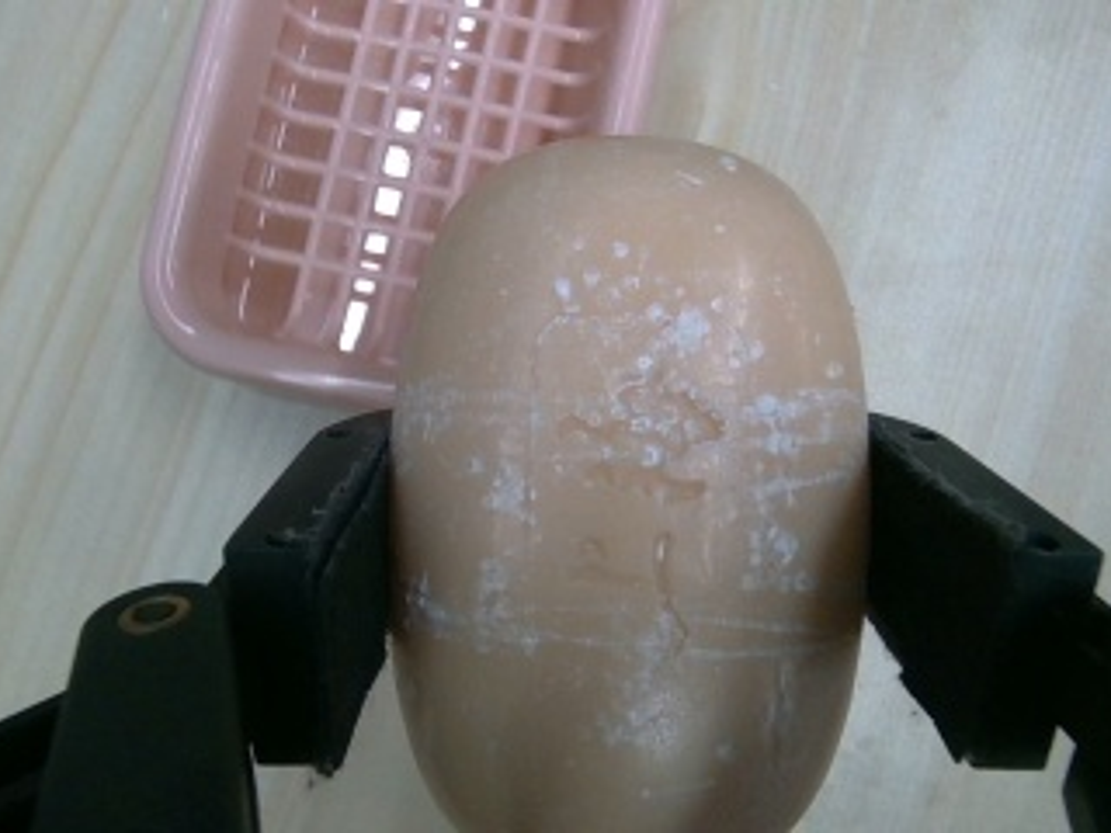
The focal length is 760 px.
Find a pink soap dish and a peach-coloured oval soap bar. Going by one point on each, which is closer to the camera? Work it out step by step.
Pink soap dish: pixel (362, 98), depth ≈ 15.9 cm
Peach-coloured oval soap bar: pixel (630, 425), depth ≈ 7.4 cm
Compare the depths: 7.4 < 15.9
Closer to the camera: peach-coloured oval soap bar
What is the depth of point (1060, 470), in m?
0.166
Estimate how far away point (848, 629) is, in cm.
8.3
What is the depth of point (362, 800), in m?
0.164
